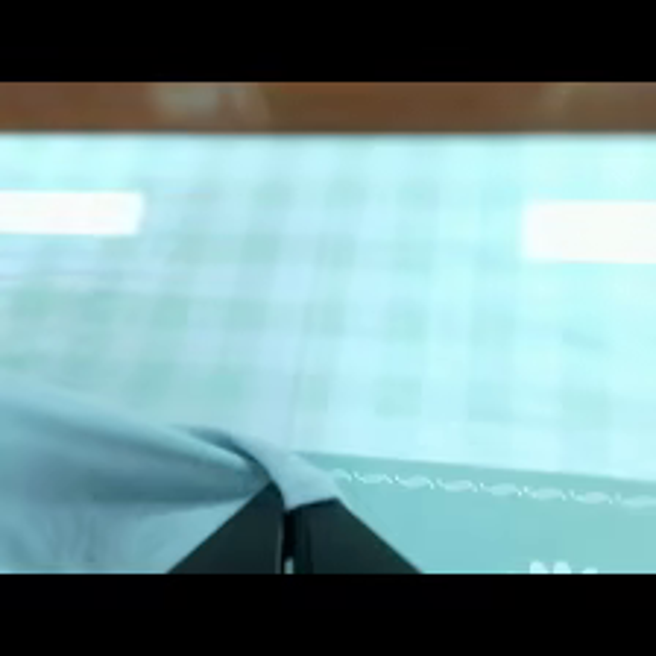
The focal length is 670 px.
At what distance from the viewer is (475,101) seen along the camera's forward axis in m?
0.761

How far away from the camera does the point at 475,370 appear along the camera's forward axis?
0.632 metres

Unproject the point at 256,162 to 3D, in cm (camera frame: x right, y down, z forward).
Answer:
(-3.3, -23.5, 78.0)

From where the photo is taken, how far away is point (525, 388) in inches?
24.31

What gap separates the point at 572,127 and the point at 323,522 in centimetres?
71.5

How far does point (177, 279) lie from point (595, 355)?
0.425 metres

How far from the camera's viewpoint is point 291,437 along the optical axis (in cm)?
63.1

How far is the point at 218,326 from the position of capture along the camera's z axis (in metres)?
0.694

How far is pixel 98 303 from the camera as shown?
0.728 metres

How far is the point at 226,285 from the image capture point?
71.5 cm

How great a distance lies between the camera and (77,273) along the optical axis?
74.9 cm

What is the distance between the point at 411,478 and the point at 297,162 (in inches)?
15.33

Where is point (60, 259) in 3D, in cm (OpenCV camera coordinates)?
(-25.5, -12.0, 76.2)

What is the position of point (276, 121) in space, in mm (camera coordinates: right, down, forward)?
(-10, -289, 798)

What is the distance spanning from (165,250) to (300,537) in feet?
2.008

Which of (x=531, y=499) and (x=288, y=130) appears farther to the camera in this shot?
(x=288, y=130)

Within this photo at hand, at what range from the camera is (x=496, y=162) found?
72.9 cm

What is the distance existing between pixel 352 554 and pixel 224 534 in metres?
0.030

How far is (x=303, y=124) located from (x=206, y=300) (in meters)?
0.253
